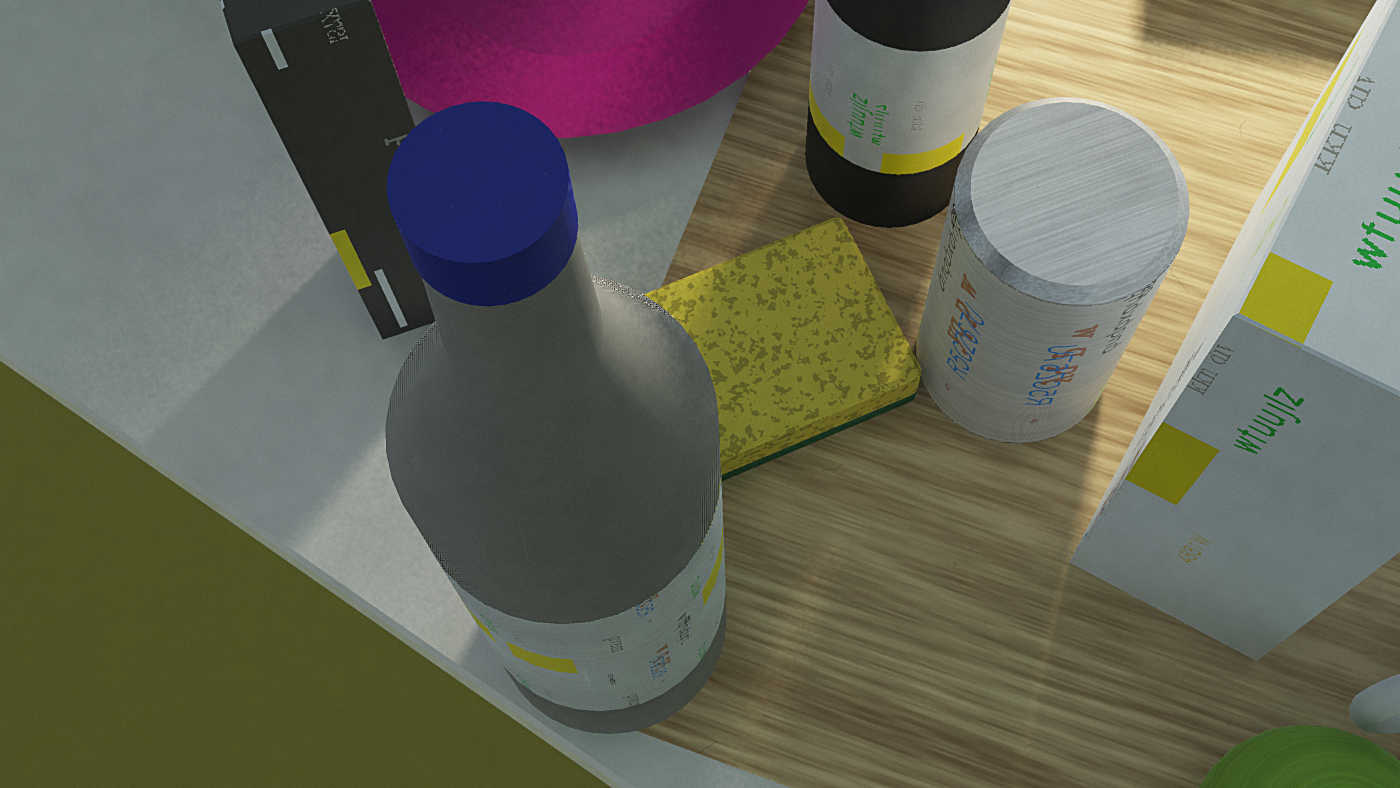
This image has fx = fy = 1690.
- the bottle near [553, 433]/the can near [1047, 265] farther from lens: The can
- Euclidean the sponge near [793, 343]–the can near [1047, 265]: 12.0 cm
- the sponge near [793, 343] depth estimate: 56.6 cm
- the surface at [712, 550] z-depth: 43.4 cm
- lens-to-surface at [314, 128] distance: 46.6 cm
